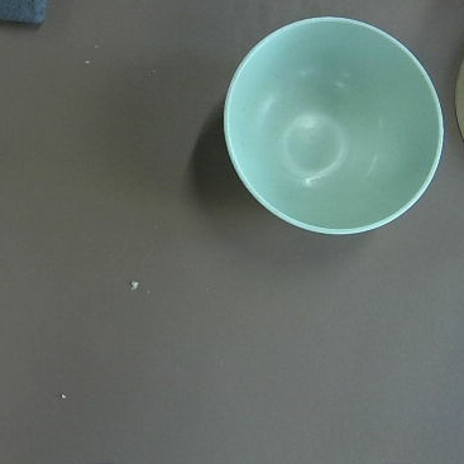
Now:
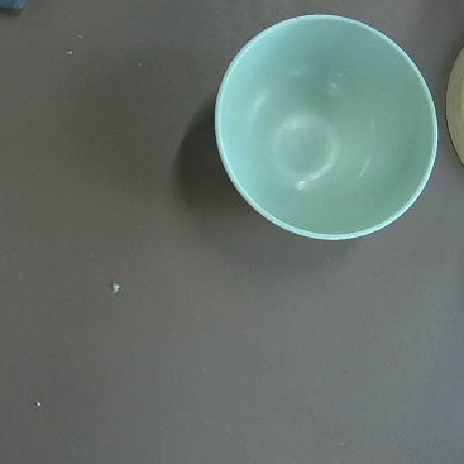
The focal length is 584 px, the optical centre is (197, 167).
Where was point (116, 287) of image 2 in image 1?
[135, 284]
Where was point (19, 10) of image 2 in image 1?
[39, 24]
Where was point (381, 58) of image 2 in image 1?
[385, 57]
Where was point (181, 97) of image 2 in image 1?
[194, 101]
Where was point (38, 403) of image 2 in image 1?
[63, 396]
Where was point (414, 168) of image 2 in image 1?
[420, 163]
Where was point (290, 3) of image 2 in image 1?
[297, 6]
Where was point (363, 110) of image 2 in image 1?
[371, 108]
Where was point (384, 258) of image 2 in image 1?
[397, 253]
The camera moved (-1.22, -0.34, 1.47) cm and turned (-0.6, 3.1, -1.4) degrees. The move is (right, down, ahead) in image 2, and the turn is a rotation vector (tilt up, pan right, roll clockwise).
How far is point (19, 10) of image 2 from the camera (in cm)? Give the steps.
Same point in image 1: (39, 24)
Lens distortion: small
Without the rotation = (39, 24) rotated by (0.6, -3.1, 1.4) degrees = (8, 11)
Parallax in x = 8 - 19 = -11 px
Pixels from centre = 8 - 197 = -189 px
Depth = (focal length * move right - pixels from centre * move ahead) / parallax = (584 * (-1.22) - (-189) * 1.47) / (-11) = (-712.48 - (-277.83)) / (-11) = -434.65 / (-11) = 39.5 cm
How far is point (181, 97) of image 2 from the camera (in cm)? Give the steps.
Same point in image 1: (194, 101)
Lens distortion: small
Without the rotation = (194, 101) rotated by (0.6, -3.1, 1.4) degrees = (164, 94)
Parallax in x = 164 - 181 = -17 px
Pixels from centre = 164 - 197 = -33 px
Depth = (focal length * move right - pixels from centre * move ahead) / parallax = (584 * (-1.22) - (-33) * 1.47) / (-17) = (-712.48 - (-48.51)) / (-17) = -663.97 / (-17) = 39.1 cm
